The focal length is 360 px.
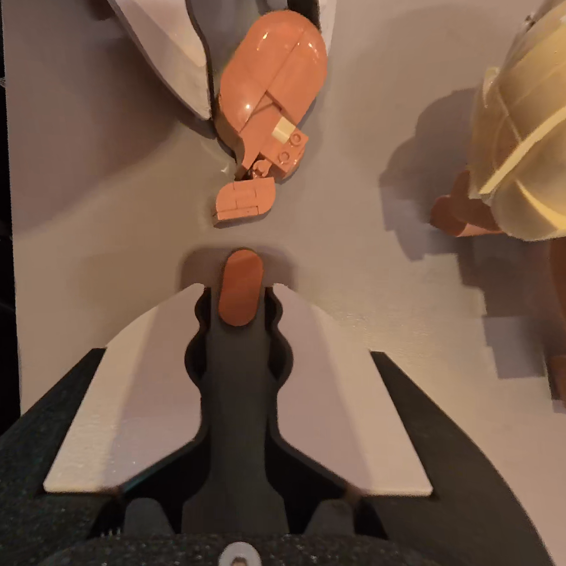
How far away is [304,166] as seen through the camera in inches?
6.41

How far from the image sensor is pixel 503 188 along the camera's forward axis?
0.096 m

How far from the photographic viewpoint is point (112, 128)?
167 millimetres

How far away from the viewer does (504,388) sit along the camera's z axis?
146mm

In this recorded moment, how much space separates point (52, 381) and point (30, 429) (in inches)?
3.91

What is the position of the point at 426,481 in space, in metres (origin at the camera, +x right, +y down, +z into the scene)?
(0.025, 0.036, 0.066)

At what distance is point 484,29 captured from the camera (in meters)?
0.172

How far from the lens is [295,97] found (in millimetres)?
141

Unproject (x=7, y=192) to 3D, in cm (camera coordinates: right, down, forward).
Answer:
(-13.7, -4.4, 16.8)

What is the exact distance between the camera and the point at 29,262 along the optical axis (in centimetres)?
15.6

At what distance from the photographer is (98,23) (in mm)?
177

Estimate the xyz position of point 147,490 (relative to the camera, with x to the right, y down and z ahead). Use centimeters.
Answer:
(-2.5, 3.8, 6.0)

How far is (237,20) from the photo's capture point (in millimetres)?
175

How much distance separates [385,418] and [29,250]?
16.7cm
